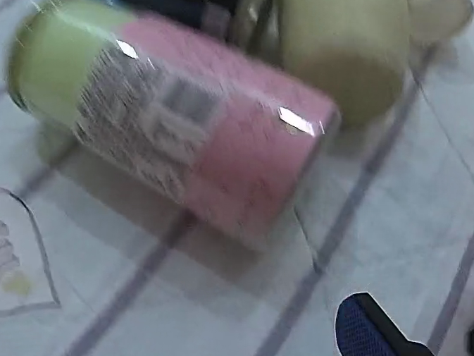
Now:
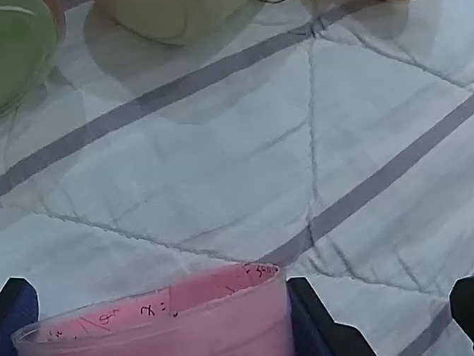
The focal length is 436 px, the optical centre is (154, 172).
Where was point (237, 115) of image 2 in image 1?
[419, 155]
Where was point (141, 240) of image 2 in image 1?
[418, 253]
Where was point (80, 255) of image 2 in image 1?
[394, 280]
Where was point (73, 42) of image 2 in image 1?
hidden
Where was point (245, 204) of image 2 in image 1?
[451, 206]
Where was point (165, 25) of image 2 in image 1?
[367, 111]
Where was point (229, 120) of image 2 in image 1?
[417, 160]
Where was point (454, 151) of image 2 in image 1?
out of view
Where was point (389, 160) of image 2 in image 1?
out of view
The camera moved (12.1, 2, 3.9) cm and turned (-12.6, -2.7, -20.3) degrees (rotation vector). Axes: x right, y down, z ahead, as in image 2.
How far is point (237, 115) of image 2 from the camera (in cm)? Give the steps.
Same point in image 1: (419, 155)
Lens distortion: too large to triangulate
Estimated depth: about 15.3 cm
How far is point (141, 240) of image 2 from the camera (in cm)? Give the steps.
Same point in image 1: (418, 253)
Lens distortion: too large to triangulate
Estimated depth: about 13.8 cm
